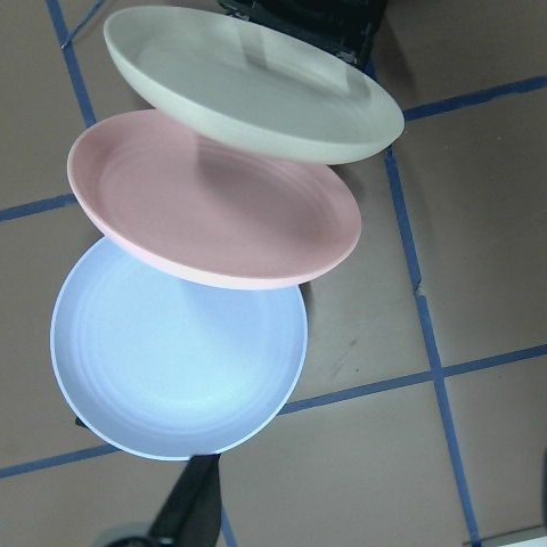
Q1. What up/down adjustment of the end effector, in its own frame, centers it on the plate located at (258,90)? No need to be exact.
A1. The gripper should go 16 cm up.

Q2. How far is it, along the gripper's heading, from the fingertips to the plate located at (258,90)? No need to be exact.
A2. 21 cm forward.

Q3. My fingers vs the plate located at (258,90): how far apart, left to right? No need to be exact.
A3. Best guess: 6 cm to the left.

